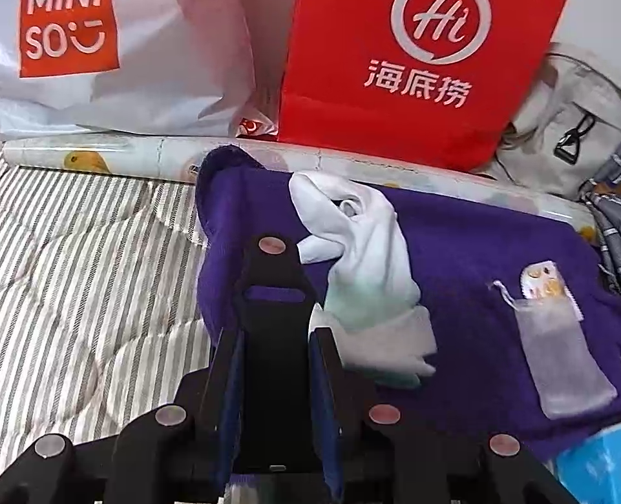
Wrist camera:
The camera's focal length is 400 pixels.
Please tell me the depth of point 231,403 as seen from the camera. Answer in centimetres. 8.3 centimetres
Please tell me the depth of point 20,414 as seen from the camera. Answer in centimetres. 17.8 centimetres
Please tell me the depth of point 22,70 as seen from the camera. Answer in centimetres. 21.6 centimetres
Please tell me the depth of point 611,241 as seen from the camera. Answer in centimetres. 33.6 centimetres
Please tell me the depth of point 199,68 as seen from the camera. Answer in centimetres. 26.0 centimetres
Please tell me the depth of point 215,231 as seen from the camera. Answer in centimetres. 25.4 centimetres
